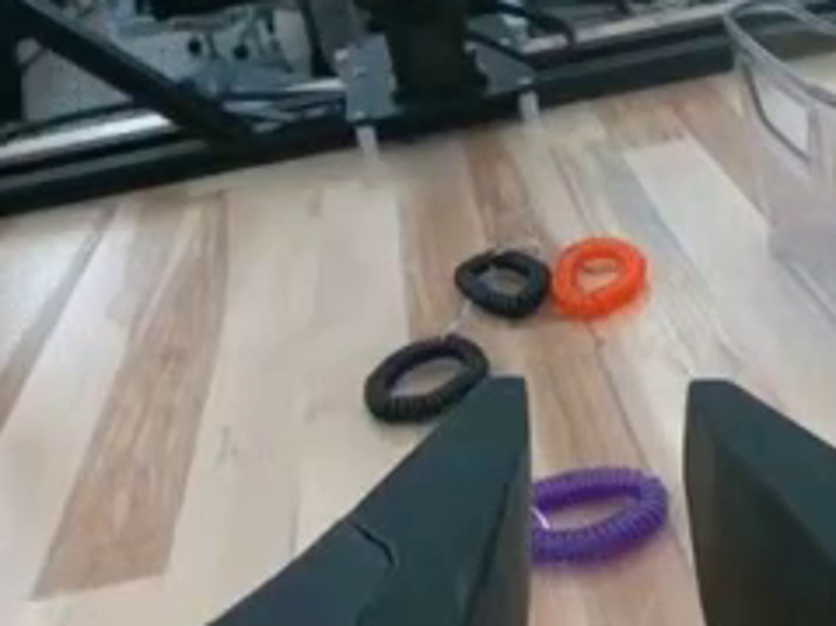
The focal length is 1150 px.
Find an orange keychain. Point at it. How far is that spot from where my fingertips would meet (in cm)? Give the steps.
Where the fingertips would meet: at (618, 423), depth ≈ 10.9 cm
Orange keychain: at (585, 302), depth ≈ 48.2 cm
Forward = object depth − fingertip depth = 48.2 − 10.9 = 37.3 cm
Right of the fingertips ≈ 2.2 cm
Down from the fingertips ≈ 1.2 cm
Total distance = √(forward² + right² + down²) = √(37.3² + 2.2² + 1.2²) = 37.4 cm
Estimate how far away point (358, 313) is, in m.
0.525
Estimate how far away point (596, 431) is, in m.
0.408
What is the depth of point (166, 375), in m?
0.499
